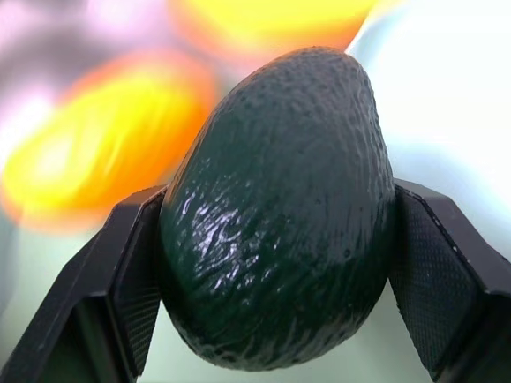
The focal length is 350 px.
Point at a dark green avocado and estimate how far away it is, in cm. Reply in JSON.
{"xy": [278, 219], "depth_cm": 6.3}
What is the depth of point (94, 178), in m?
0.163
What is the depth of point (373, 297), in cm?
7.4
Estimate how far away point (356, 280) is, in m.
0.068
